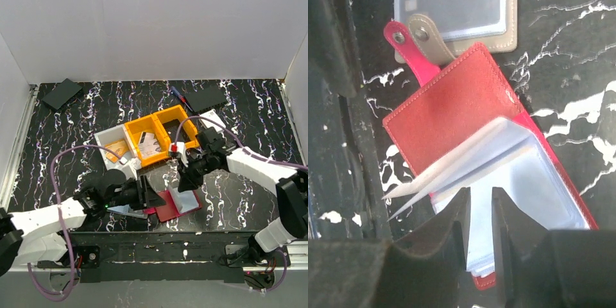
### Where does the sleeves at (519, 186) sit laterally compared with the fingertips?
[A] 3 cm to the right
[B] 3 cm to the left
A

